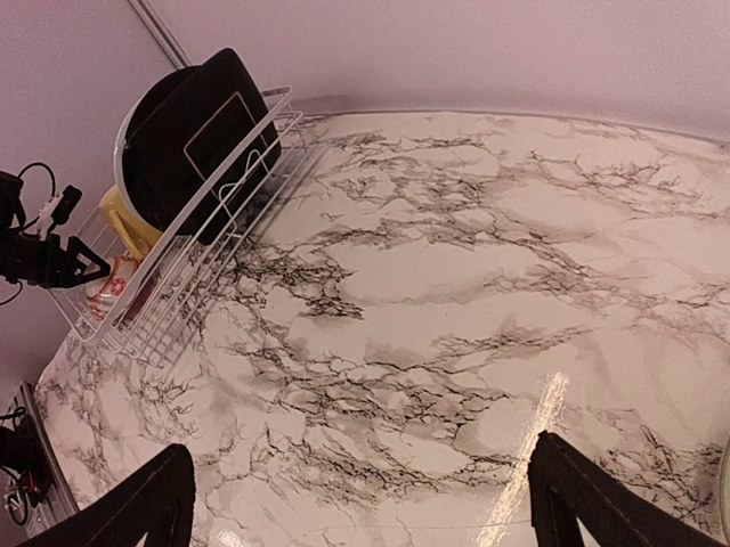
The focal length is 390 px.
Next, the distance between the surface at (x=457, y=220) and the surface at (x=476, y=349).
Straight line: 14.2 cm.

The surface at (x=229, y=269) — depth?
Maybe 48.7 cm.

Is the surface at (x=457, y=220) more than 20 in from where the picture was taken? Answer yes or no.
no

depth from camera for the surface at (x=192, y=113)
Maybe 38.2 cm.

